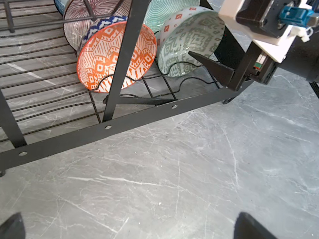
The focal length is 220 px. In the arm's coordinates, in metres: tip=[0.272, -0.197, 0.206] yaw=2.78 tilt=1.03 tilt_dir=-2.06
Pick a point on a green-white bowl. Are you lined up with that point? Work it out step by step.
Green-white bowl: pixel (191, 43)
Spot straight below the gripper: (93, 237)
Offset right in the picture ≈ 0.134 m
Offset up in the picture ≈ 0.258 m
Picture right, in the arm's axes = (cos(yaw), sin(yaw)) = (cos(2.78), sin(2.78)) = (-0.935, 0.354)
Picture up, in the arm's axes = (-sin(yaw), cos(yaw)) = (-0.354, -0.935)
Move = offset right * picture right + offset up * picture up = 0.134 * (-0.935, 0.354) + 0.258 * (-0.354, -0.935) = (-0.217, -0.194) m
Target = tip + move = (0.272, -0.197) + (-0.217, -0.194) = (0.055, -0.391) m
Length of the move = sqrt((-0.217)^2 + (-0.194)^2) = 0.291 m
Lined up (within 0.02 m)? 0.291 >= 0.02, so no
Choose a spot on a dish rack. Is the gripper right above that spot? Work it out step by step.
Dish rack: pixel (64, 140)
Spot straight below the gripper: (93, 237)
Offset right in the picture ≈ -0.046 m
Offset up in the picture ≈ 0.094 m
Picture right, in the arm's axes = (cos(yaw), sin(yaw)) = (cos(2.78), sin(2.78)) = (-0.935, 0.354)
Picture up, in the arm's axes = (-sin(yaw), cos(yaw)) = (-0.354, -0.935)
Move = offset right * picture right + offset up * picture up = -0.046 * (-0.935, 0.354) + 0.094 * (-0.354, -0.935) = (0.010, -0.104) m
Target = tip + move = (0.272, -0.197) + (0.010, -0.104) = (0.282, -0.301) m
Length of the move = sqrt(0.010^2 + (-0.104)^2) = 0.104 m
Lined up (within 0.02 m)? 0.104 >= 0.02, so no
